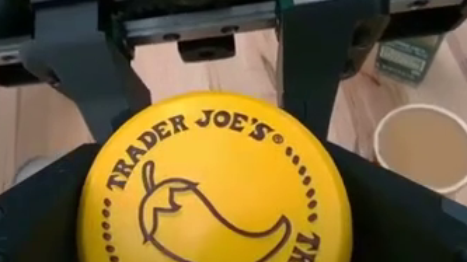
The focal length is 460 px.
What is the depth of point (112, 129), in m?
0.137
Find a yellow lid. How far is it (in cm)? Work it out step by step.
Location: (215, 238)
Edges: (80, 210), (348, 212)
Size in the image = √((348 − 80)² + (212 − 210)²) = 268 px
Physical size ≈ 4.6 cm
Depth = focal length × physical size / size in the image = 460 × 4.6 / 268 = 7.9 cm
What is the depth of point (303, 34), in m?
0.125
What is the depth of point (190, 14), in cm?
15.0
